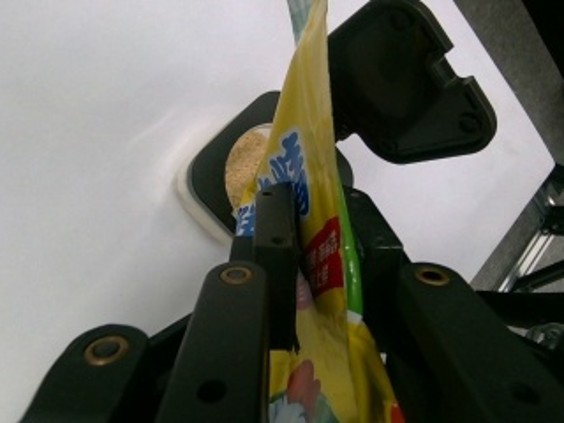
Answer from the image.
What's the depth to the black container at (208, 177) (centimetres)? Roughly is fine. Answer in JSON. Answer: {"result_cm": 18}
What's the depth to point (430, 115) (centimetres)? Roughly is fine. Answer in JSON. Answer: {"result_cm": 16}
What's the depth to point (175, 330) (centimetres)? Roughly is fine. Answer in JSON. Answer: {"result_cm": 7}
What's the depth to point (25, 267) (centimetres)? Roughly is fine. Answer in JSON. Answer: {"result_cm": 22}
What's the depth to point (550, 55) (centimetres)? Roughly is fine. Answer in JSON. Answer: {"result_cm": 114}
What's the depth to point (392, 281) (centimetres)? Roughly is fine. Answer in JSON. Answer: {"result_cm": 8}
